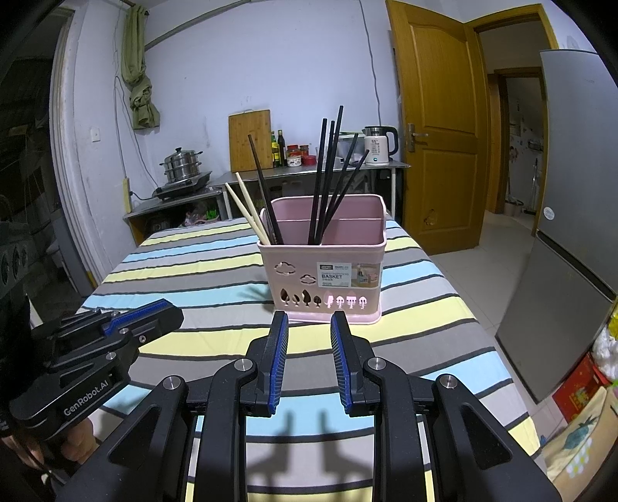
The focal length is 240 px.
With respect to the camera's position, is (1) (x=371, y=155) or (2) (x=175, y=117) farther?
(2) (x=175, y=117)

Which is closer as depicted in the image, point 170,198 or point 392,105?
point 170,198

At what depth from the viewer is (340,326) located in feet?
0.342

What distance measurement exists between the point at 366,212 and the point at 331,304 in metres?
0.130

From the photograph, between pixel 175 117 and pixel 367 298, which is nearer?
pixel 367 298

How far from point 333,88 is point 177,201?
1.316m

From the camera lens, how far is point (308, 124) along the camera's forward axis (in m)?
1.514

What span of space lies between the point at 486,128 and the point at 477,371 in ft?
6.389

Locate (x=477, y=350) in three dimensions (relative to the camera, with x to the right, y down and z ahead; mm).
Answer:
(202, 108, 212)

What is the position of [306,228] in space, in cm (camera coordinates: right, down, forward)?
(-0.1, -3.8, 29.3)

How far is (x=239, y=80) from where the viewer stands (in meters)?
1.307

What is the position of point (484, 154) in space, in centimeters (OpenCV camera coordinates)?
(138.1, -81.2, 133.1)

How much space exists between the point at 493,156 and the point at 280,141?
259.8cm

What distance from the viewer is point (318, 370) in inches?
9.25

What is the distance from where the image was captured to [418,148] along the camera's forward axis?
129.5 centimetres

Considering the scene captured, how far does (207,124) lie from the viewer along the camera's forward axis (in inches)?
56.82

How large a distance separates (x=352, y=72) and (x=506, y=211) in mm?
2728

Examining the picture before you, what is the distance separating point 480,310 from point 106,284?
5.662 ft

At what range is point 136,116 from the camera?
1187mm

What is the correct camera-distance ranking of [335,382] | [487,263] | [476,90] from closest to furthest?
[335,382] → [476,90] → [487,263]

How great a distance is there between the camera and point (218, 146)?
1.533 m

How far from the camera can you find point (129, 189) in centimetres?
120.0

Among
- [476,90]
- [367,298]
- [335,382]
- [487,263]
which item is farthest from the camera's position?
[487,263]
